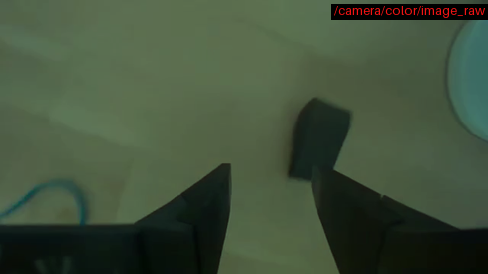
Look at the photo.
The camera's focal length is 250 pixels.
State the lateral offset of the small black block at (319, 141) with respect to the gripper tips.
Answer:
right 3.5 cm
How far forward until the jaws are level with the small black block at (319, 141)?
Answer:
4.3 cm
